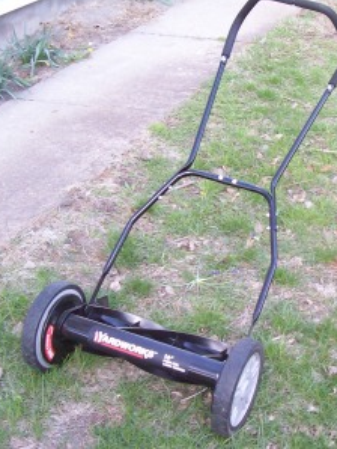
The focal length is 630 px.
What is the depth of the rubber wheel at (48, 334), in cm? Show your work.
Endpoints: (63, 281), (40, 371)
Actual size ≈ 26.8 cm
Apparent size = √((63 − 40)² + (371 − 281)²) = 93 px
Depth = focal length × actual size / apparent size = 630 × 26.8 / 93 = 181.5 cm
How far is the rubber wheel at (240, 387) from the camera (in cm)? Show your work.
Endpoints: (253, 339), (219, 435)
Actual size ≈ 26.5 cm
Apparent size = √((253 − 219)² + (435 − 339)²) = 102 px
Depth = focal length × actual size / apparent size = 630 × 26.5 / 102 = 163.7 cm
